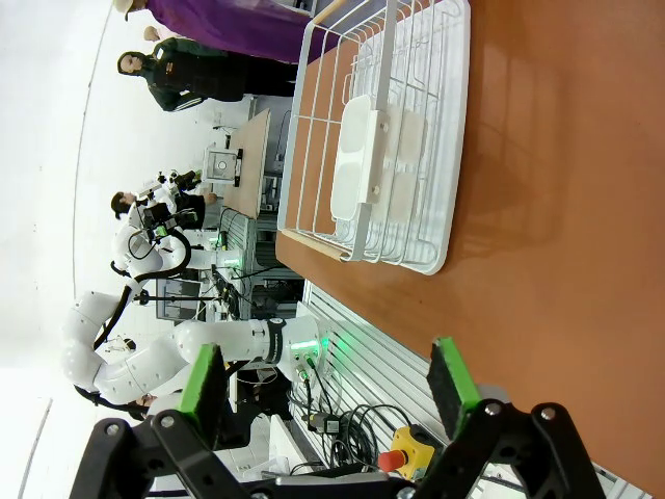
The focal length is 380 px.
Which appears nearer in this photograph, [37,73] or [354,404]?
[354,404]

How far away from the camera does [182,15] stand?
1.77 meters

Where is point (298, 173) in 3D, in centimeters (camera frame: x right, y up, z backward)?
(-9.8, 23.5, -104.8)

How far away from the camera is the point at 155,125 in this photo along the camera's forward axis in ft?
12.54

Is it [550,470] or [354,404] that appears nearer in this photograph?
[550,470]

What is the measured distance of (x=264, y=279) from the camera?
212.6cm

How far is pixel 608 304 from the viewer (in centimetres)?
29.2

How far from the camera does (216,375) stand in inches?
5.52

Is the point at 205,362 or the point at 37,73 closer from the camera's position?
the point at 205,362

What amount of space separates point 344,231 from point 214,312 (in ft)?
7.12

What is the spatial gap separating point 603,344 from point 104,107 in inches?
182.36

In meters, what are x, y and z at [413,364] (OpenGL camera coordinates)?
(0.153, -0.207, -0.695)

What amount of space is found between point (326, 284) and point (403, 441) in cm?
37.8

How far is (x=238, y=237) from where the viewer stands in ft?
7.23

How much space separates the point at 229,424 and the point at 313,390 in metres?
1.83

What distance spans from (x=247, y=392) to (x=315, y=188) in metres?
1.65

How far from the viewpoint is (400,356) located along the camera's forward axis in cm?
72.9

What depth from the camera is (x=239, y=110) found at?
4278 mm

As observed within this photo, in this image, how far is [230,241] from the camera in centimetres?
236.6

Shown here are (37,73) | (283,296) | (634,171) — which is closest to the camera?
(634,171)

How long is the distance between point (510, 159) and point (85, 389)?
3.334 ft

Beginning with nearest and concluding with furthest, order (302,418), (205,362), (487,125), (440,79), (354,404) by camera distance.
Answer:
(205,362) → (487,125) → (440,79) → (354,404) → (302,418)

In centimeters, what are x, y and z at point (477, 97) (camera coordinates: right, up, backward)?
(19.4, 21.4, -45.3)
